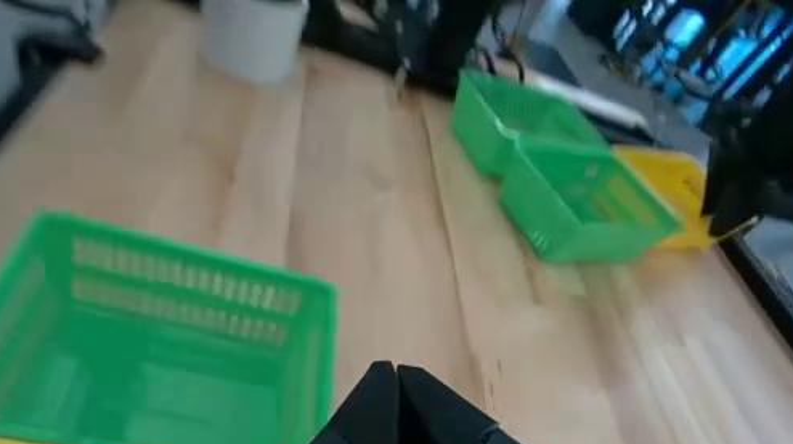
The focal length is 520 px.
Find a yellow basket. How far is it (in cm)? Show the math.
Location: (671, 173)
Endpoints: (667, 151), (710, 246)
Span in pixels = √((710 − 667)² + (246 − 151)²) = 104 px
True span ≈ 12.3 cm
Distance from the camera = focal length × true span ÷ span in pixels = 520 × 12.3 ÷ 104 = 61.5 cm
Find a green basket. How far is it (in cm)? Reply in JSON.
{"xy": [140, 350], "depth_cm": 28.1}
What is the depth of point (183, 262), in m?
0.271
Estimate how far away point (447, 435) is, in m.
0.073
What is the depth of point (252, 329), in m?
0.306
